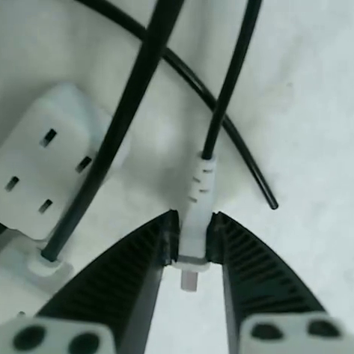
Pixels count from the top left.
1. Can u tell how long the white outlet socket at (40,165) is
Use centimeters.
Roughly 5cm
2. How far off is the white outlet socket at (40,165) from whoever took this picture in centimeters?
Roughly 11cm
